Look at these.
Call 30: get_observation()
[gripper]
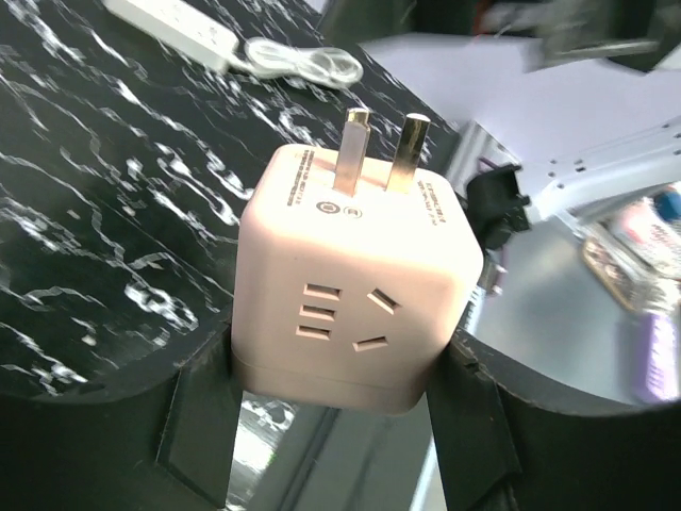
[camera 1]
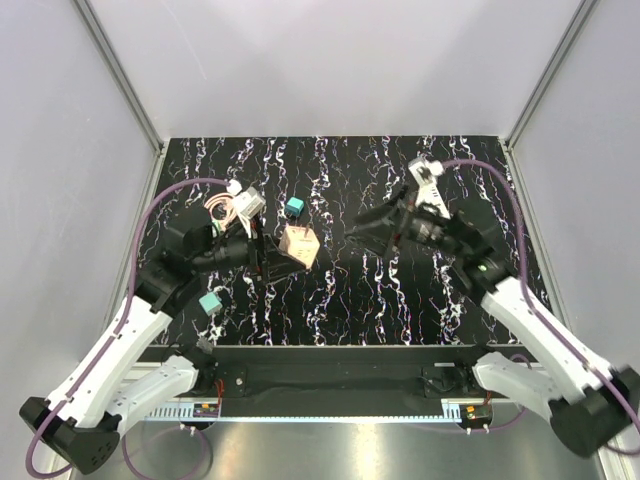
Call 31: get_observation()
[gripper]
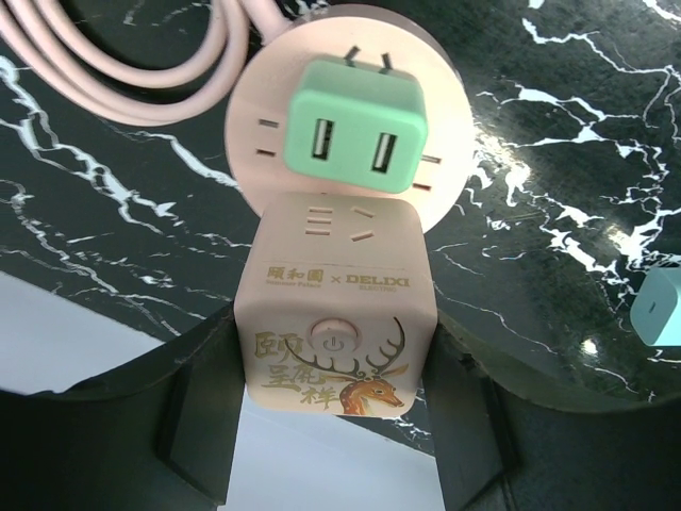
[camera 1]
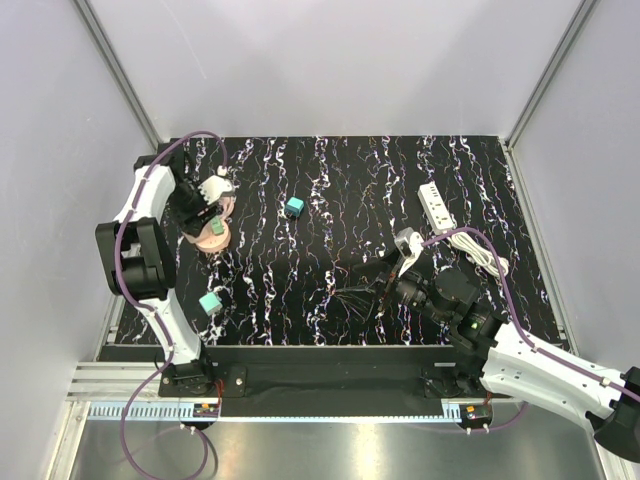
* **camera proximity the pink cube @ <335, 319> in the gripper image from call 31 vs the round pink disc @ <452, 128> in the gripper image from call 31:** the pink cube
